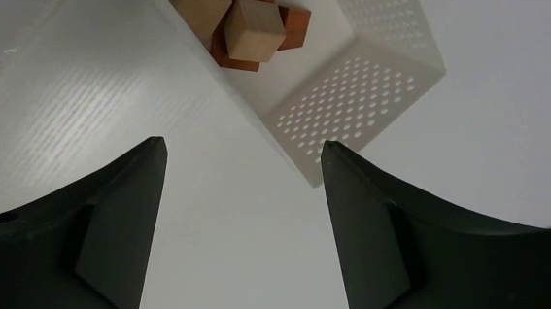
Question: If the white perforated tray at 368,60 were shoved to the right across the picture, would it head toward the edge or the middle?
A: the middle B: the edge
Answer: B: the edge

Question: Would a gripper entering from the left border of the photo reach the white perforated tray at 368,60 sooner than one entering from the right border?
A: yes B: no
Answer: B: no

